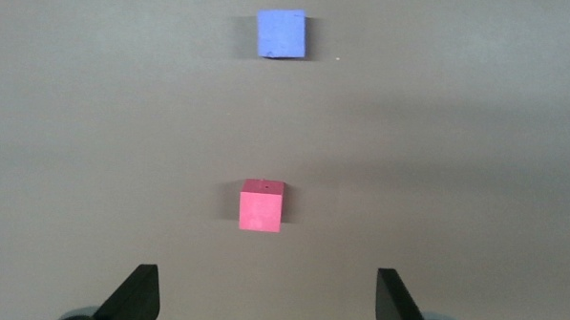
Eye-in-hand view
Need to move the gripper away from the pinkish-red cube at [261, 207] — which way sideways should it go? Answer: Right
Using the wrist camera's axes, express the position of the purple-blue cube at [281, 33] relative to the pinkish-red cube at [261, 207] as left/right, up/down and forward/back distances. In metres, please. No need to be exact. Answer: 0.03m right, 0.24m up, 0.05m back
